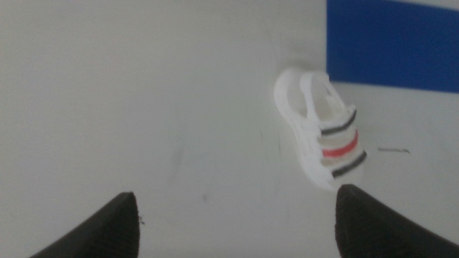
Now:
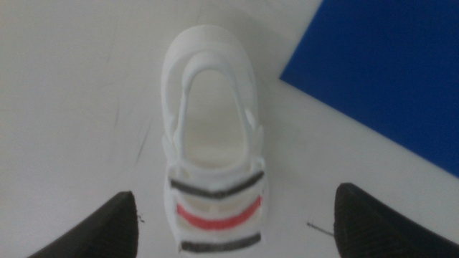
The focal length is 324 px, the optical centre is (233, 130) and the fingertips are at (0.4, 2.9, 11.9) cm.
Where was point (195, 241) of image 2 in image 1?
[338, 167]
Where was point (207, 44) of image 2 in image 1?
[300, 72]
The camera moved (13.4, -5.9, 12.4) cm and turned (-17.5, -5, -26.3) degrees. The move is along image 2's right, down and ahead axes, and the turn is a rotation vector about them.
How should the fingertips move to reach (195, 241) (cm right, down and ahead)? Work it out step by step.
Match in image 1: (338, 167)
Lens distortion: small
Without the rotation = (338, 167) rotated by (17.5, 5, 26.3) degrees = (363, 121)
Disparity in x = 363 - 195 = 168 px
Pixels from centre = 363 - 233 = 130 px
Depth = (focal length * move right - pixels from centre * move ahead) / disparity = (324 * 13.4 - 130 * 12.4) / 168 = (4341.6 - 1612) / 168 = 2729.6 / 168 = 16.2 cm
Right of the camera = (x - centre x) * depth / focal length = (195 - 233) * 16.2 / 324 = -1.9 cm
Down from the camera = (y - centre y) * depth / focal length = (241 - 130) * 16.2 / 324 = 5.5 cm
From the fingertips = (right, down, depth) - fingertips = (-1.9, 5.5, 16.2) - (0.4, 2.9, 11.9) = (-2.3, 2.6, 4.3) cm
Would closing now pinch that exact spot? no
